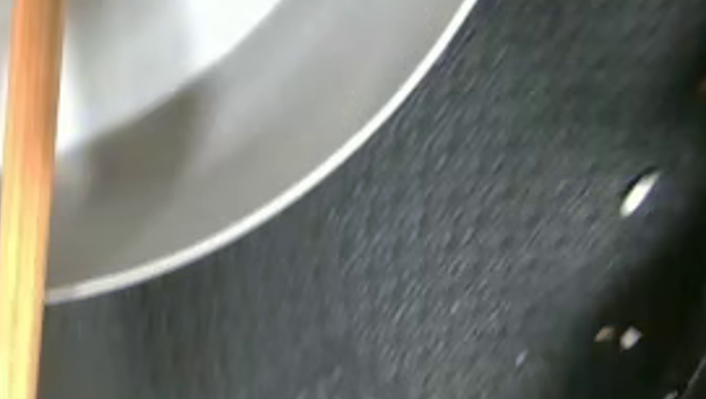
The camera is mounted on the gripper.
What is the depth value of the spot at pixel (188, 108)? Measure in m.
About 0.140 m.

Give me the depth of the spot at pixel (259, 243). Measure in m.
About 0.157 m.

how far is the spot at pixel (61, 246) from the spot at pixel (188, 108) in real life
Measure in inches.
About 1.3 in.

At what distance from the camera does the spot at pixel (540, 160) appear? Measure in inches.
About 6.0 in.

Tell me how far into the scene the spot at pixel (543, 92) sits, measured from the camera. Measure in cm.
About 14.8 cm.

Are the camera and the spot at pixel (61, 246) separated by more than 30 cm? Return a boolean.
False

